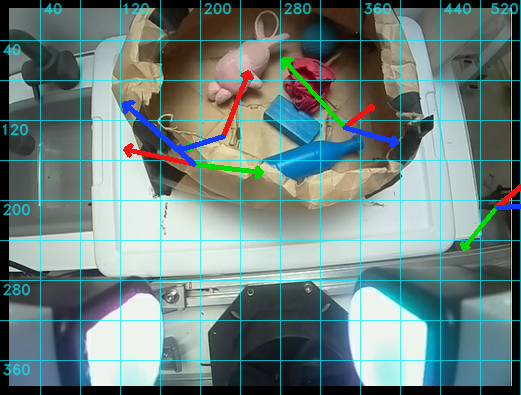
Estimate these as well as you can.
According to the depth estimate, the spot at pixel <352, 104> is 29.4 centimeters from the camera.
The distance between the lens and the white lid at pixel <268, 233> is 29.6 centimeters.
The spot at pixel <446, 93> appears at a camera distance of 30.7 centimeters.
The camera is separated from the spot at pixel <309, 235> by 29.5 centimeters.
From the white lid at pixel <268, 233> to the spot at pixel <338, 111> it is 16.0 centimeters.
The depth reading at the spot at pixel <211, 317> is 29.4 centimeters.
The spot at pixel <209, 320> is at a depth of 29.4 centimeters.
